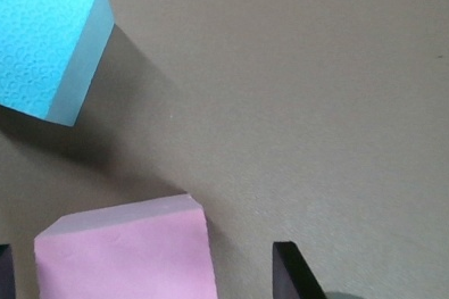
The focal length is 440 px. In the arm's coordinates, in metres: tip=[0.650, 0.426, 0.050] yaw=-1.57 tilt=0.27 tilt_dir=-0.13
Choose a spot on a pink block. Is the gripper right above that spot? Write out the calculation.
Pink block: pixel (129, 282)
Spot straight below the gripper: (144, 250)
Gap right in the image ≈ -0.006 m
Gap up in the image ≈ -0.009 m
Image right, in the arm's axes = (cos(yaw), sin(yaw)) = (cos(-1.57), sin(-1.57)) = (0.001, -1.000)
Image up, in the arm's axes = (-sin(yaw), cos(yaw)) = (1.000, 0.001)
Move = gap right × image right + gap up × image up = -0.006 × (0.001, -1.000) + (-0.009) × (1.000, 0.001) = (-0.009, 0.006) m
Target = tip + move = (0.650, 0.426) + (-0.009, 0.006) = (0.641, 0.432) m
Distance to move = √((-0.009)² + 0.006²) = 0.011 m
Lined up (within 0.02 m)? 0.011 < 0.02, so yes
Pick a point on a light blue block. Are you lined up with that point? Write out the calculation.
Light blue block: pixel (15, 26)
Spot straight below the gripper: (144, 250)
Gap right in the image ≈ -0.048 m
Gap up in the image ≈ 0.084 m
Image right, in the arm's axes = (cos(yaw), sin(yaw)) = (cos(-1.57), sin(-1.57)) = (0.001, -1.000)
Image up, in the arm's axes = (-sin(yaw), cos(yaw)) = (1.000, 0.001)
Move = gap right × image right + gap up × image up = -0.048 × (0.001, -1.000) + 0.084 × (1.000, 0.001) = (0.084, 0.048) m
Target = tip + move = (0.650, 0.426) + (0.084, 0.048) = (0.734, 0.474) m
Distance to move = √(0.084² + 0.048²) = 0.097 m
Lined up (within 0.02 m)? 0.097 ≥ 0.02, so no
